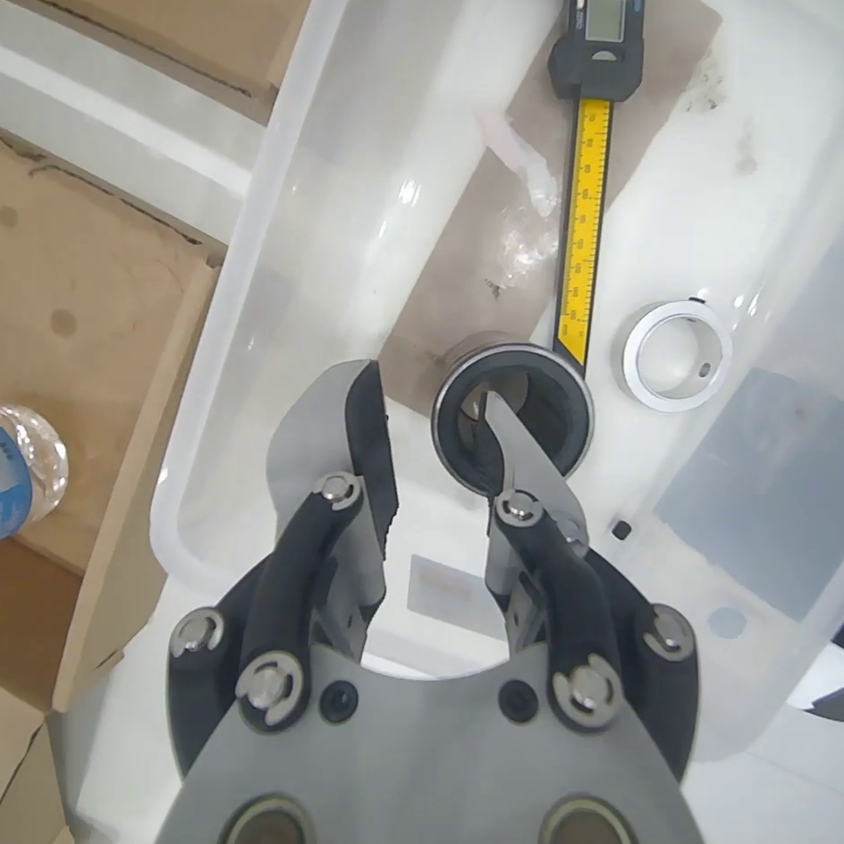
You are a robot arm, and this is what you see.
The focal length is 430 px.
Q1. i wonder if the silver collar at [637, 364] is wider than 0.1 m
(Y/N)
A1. N

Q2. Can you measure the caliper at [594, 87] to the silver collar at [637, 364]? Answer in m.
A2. about 0.114 m

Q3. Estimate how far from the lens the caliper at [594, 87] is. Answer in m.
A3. about 0.161 m

